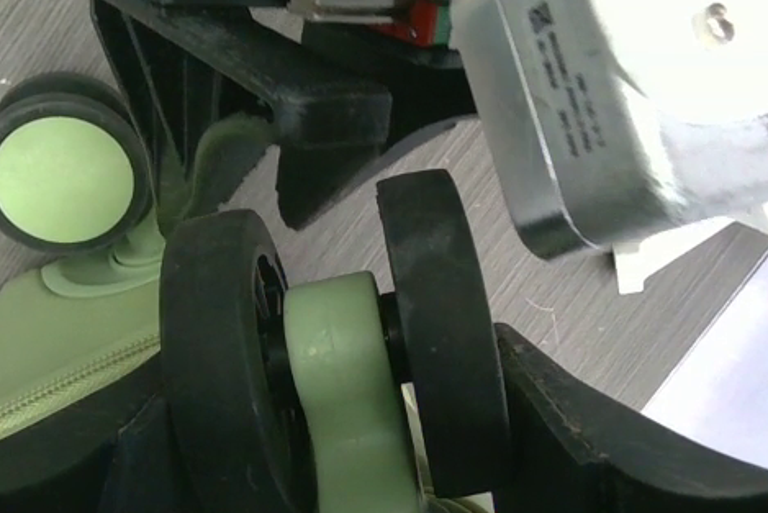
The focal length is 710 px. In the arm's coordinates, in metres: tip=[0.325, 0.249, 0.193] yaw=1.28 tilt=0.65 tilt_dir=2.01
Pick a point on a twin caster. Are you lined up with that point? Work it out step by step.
Twin caster: pixel (441, 325)
Going straight down, the gripper lands at: (140, 125)
Error right in the image ≈ -0.006 m (measured parallel to the ground, though from here the point appears right of the landing spot)
Error up in the image ≈ 0.026 m (measured parallel to the ground, though from here the point appears below the landing spot)
Image right, in the arm's axes = (cos(yaw), sin(yaw)) = (cos(1.28), sin(1.28)) = (0.287, 0.958)
Image up, in the arm's axes = (-sin(yaw), cos(yaw)) = (-0.958, 0.287)
Move = error right · image right + error up · image up = -0.006 · (0.287, 0.958) + 0.026 · (-0.958, 0.287) = (-0.027, 0.002) m
Goal = tip + move = (0.325, 0.249) + (-0.027, 0.002) = (0.298, 0.251) m
Length of the move = √((-0.027)² + 0.002²) = 0.027 m
Lined up (within 0.02 m)? 0.027 ≥ 0.02, so no
